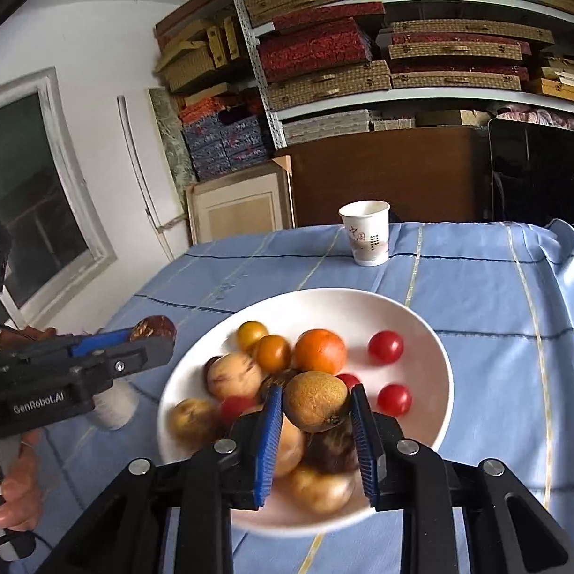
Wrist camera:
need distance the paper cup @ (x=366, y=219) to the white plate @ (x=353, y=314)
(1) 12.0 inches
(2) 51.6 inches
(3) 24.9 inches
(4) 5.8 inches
4
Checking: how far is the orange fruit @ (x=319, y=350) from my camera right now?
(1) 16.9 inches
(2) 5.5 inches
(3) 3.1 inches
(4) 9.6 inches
4
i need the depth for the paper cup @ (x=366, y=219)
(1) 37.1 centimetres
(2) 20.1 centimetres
1
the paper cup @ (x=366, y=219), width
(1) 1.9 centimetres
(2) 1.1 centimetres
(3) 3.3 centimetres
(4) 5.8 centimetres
4
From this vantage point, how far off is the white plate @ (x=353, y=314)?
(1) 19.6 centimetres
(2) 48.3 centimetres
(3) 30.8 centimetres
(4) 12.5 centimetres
3
